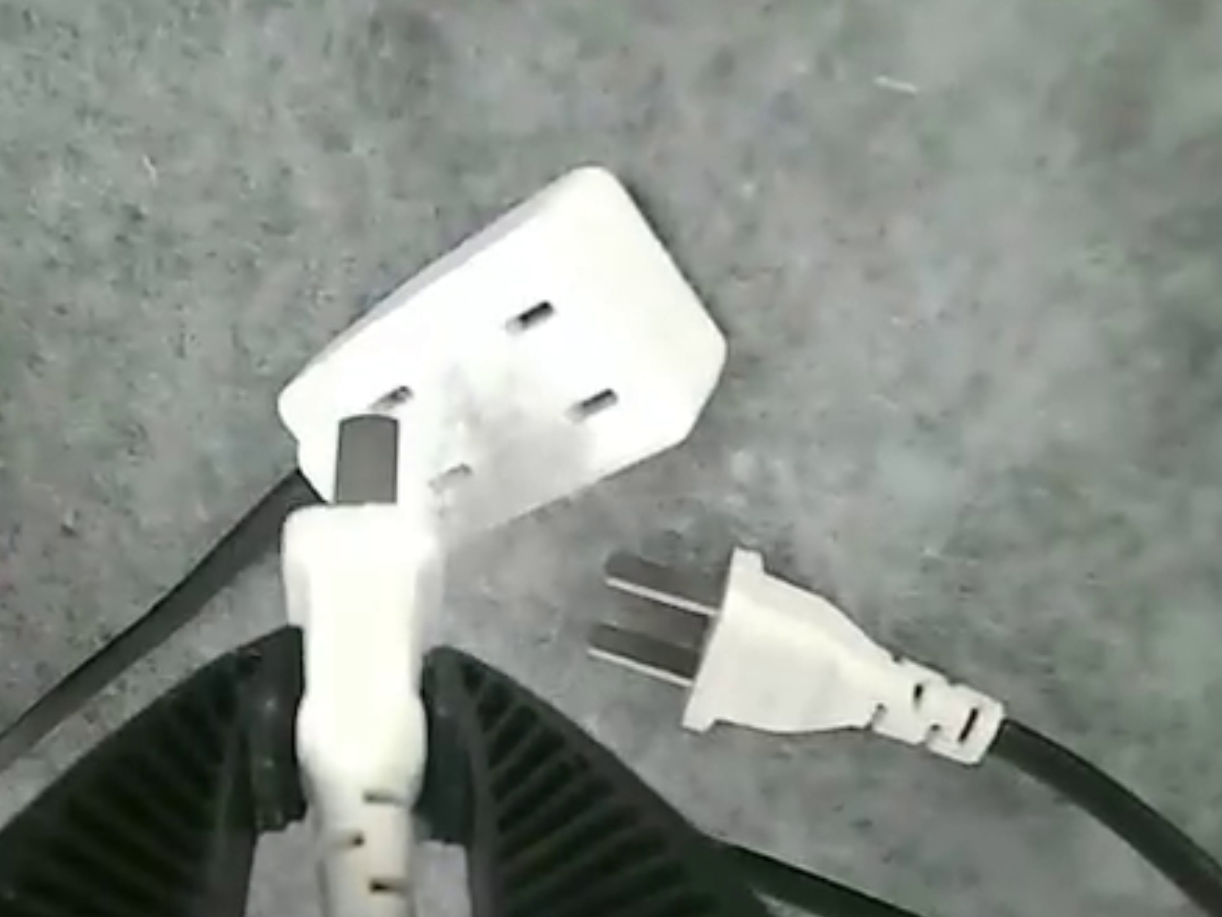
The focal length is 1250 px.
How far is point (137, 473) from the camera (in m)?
0.195
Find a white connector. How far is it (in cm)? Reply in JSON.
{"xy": [767, 659], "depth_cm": 16.7}
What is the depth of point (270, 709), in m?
0.119
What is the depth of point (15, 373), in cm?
19.3
